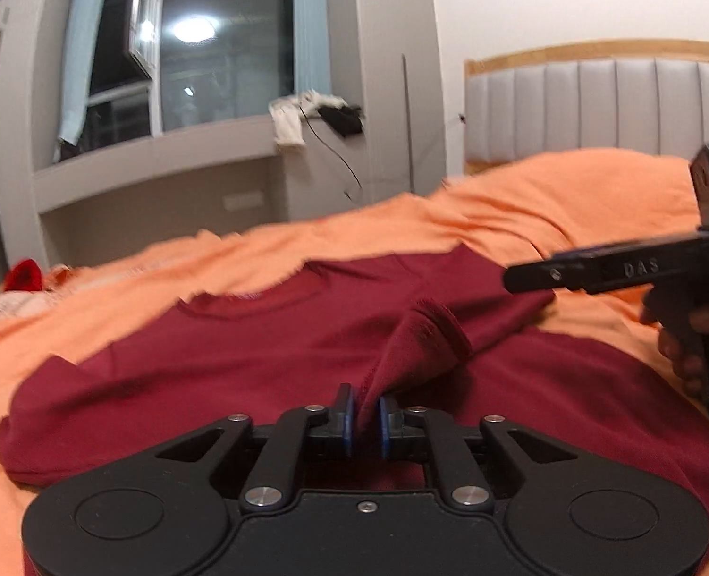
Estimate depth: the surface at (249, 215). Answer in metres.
2.16 m
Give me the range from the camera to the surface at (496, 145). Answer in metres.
1.36 m
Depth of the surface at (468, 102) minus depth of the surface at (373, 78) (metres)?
-0.30 m
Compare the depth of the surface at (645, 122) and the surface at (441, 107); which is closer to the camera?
The surface at (645, 122)
